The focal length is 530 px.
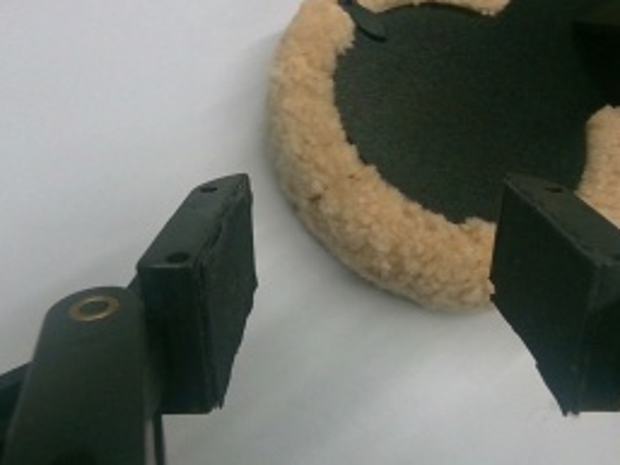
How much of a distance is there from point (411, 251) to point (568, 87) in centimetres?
9.6

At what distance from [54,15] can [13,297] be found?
0.104 meters

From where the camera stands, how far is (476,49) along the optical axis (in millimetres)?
187

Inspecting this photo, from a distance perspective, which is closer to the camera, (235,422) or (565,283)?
(565,283)

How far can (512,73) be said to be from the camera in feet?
0.607

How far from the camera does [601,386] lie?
0.079 meters

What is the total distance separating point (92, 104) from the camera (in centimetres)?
17.9

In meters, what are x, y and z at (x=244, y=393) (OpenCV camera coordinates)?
(-0.018, 0.046, 0.149)

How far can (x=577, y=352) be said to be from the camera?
0.257 ft

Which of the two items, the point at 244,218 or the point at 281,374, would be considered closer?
the point at 244,218

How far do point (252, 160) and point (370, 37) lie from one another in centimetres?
5.9

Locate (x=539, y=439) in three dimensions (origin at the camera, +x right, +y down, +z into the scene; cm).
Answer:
(7.2, 6.5, 15.9)

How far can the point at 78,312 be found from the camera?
0.076 m

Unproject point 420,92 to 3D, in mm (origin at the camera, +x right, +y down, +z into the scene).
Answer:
(38, -47, 175)

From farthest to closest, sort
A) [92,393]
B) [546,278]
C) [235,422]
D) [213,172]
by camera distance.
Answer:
[213,172] > [235,422] > [546,278] > [92,393]

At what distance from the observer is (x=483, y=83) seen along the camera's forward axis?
0.181m

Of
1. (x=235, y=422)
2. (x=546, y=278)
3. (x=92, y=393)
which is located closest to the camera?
(x=92, y=393)

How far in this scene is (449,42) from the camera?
187 millimetres

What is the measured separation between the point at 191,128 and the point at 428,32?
0.091 metres

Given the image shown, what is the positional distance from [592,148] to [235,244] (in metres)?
0.140

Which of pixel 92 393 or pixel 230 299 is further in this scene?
pixel 230 299

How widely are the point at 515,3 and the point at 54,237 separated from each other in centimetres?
18.5

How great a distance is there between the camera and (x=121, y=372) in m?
0.065
